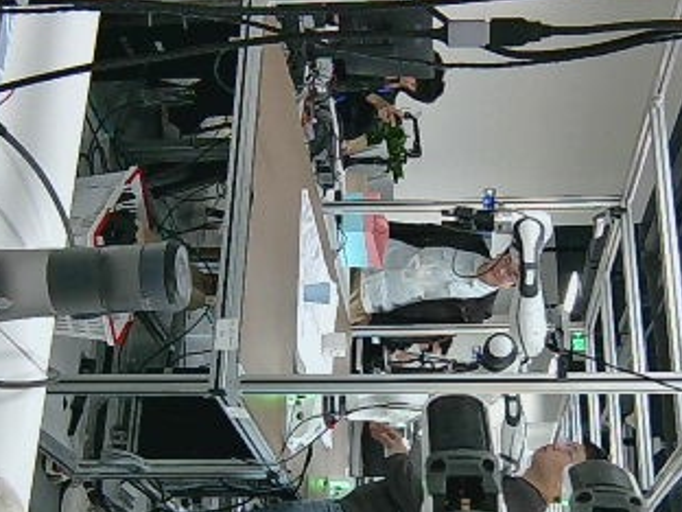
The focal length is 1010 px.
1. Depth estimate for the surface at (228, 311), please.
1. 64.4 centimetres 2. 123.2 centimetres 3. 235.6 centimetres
3.
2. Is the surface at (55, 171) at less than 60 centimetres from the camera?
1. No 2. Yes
1.
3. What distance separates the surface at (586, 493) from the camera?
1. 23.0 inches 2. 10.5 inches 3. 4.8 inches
2.
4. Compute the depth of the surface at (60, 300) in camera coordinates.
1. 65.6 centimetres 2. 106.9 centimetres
2.
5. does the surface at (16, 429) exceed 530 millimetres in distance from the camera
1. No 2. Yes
2.
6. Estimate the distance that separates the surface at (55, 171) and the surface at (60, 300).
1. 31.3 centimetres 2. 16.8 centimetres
1.
